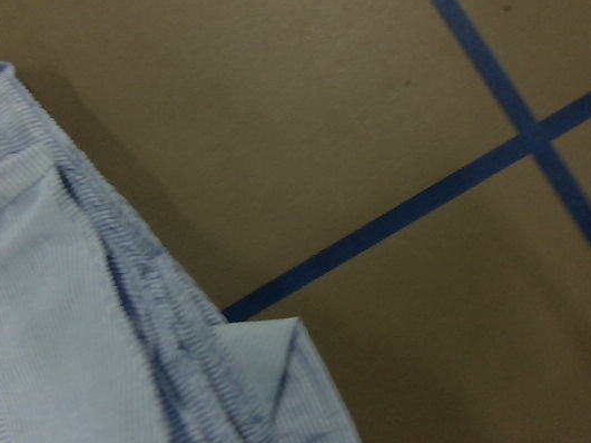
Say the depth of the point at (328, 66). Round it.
25 cm
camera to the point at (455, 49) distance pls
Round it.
24 cm
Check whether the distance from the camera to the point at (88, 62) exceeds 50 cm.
no
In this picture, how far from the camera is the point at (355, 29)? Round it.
25 cm
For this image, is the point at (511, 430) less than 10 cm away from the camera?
no
